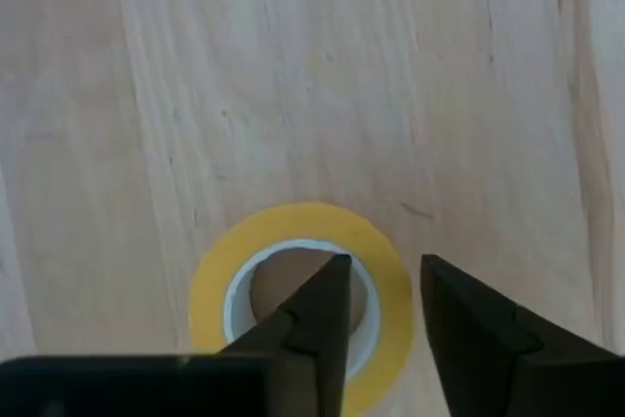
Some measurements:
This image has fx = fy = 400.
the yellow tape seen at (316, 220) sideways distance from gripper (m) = left 0.018
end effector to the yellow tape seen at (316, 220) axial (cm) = 0.5
